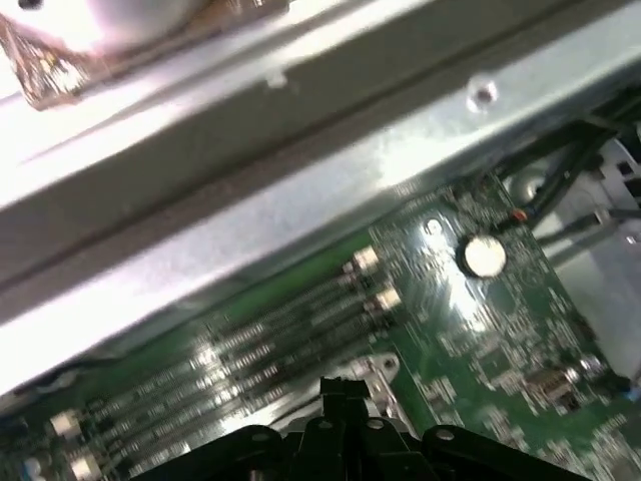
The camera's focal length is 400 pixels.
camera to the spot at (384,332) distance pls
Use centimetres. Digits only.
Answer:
19.4
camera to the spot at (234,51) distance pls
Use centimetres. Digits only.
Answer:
22.8
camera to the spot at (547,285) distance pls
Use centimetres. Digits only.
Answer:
20.0
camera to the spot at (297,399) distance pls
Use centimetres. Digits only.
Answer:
18.7
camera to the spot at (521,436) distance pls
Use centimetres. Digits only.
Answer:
19.1
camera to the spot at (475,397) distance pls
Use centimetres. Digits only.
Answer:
19.2
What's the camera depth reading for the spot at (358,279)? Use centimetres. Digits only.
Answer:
18.9
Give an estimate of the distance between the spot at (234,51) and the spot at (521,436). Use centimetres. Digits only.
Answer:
25.5
